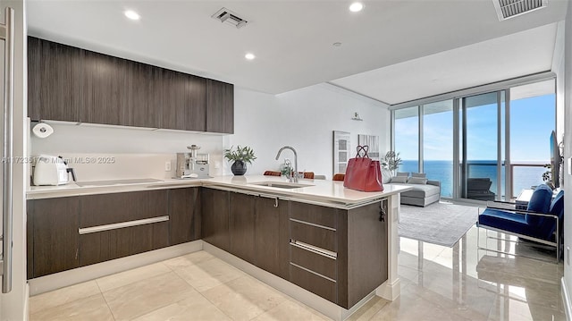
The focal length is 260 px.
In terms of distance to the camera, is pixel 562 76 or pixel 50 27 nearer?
pixel 50 27

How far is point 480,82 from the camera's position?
245 inches

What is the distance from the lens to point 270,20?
2.23 m

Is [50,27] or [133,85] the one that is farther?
[133,85]

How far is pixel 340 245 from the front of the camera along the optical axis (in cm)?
180

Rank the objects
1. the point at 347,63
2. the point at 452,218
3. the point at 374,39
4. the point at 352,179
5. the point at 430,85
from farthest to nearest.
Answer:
the point at 430,85 > the point at 452,218 > the point at 347,63 > the point at 374,39 > the point at 352,179

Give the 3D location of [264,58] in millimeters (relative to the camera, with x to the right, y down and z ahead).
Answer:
(-260, -1208, 3090)

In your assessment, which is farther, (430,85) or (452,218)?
(430,85)

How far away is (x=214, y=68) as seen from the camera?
11.1 ft

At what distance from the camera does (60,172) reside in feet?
8.22

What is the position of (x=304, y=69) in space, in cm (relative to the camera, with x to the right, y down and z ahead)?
(24, -121, 346)

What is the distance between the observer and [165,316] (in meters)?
1.96

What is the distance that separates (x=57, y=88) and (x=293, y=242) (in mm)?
2721

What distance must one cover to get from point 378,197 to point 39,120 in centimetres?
317

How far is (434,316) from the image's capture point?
1924 millimetres

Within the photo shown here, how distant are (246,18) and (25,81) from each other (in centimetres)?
162

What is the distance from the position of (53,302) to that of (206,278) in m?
1.21

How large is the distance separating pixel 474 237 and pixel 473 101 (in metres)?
4.42

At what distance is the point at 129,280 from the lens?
253 cm

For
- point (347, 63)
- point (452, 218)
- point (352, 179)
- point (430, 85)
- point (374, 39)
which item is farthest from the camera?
point (430, 85)

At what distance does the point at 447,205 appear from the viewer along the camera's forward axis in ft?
21.0

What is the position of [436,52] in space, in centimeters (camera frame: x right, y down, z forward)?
(167, -120, 289)

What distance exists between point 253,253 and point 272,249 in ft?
0.97
